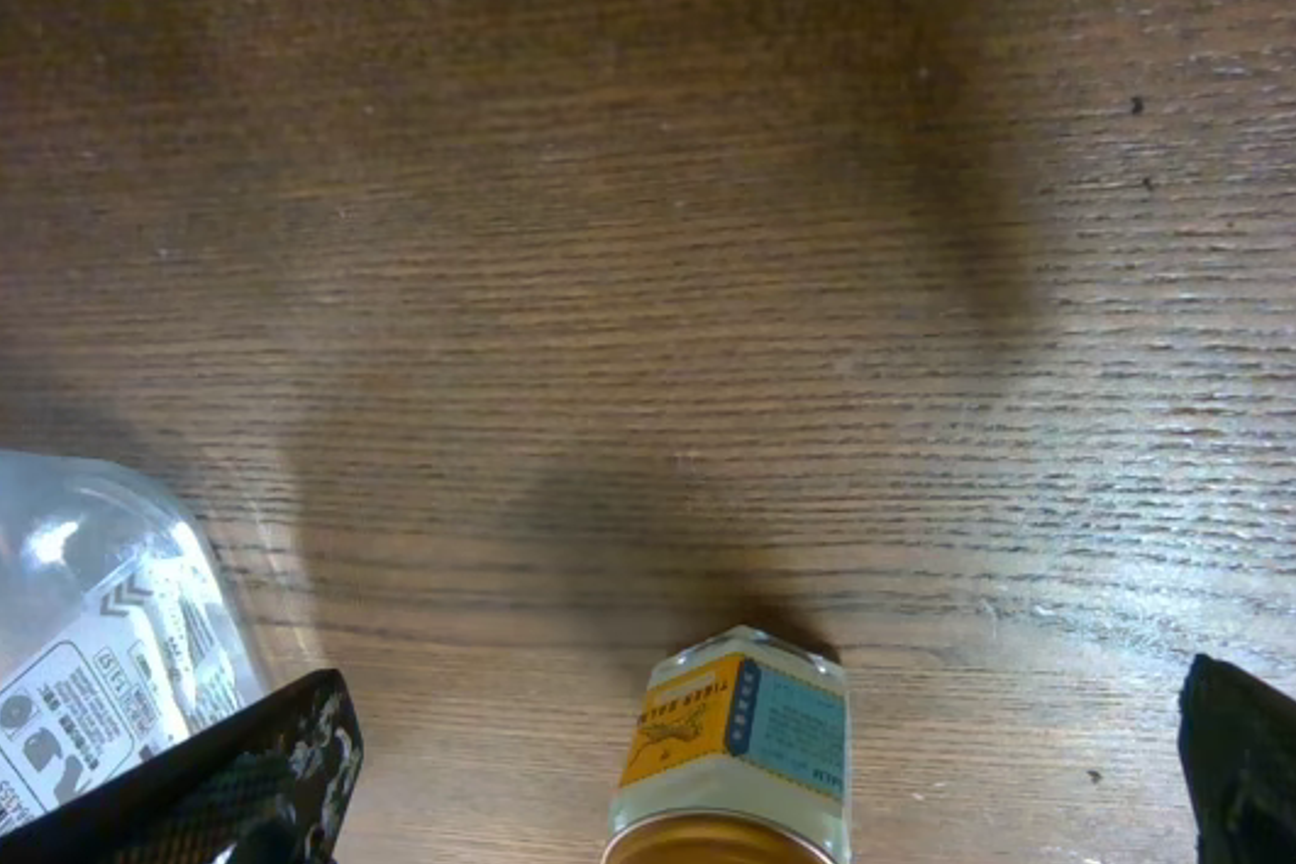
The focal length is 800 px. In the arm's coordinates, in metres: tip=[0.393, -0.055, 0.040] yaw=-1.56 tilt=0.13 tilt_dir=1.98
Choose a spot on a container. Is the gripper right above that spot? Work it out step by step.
Container: pixel (730, 796)
Spot straight below the gripper: (774, 488)
Gap right in the image: about -0.002 m
Gap up in the image: about -0.032 m
Image right, in the arm's axes = (cos(yaw), sin(yaw)) = (cos(-1.56), sin(-1.56)) = (0.011, -1.000)
Image up, in the arm's axes = (-sin(yaw), cos(yaw)) = (1.000, 0.011)
Move = gap right * image right + gap up * image up = -0.002 * (0.011, -1.000) + (-0.032) * (1.000, 0.011) = (-0.032, 0.002) m
Target = tip + move = (0.393, -0.055) + (-0.032, 0.002) = (0.361, -0.053) m
Distance to move = sqrt((-0.032)^2 + 0.002^2) = 0.032 m
Lined up (within 0.02 m)? 0.032 >= 0.02, so no
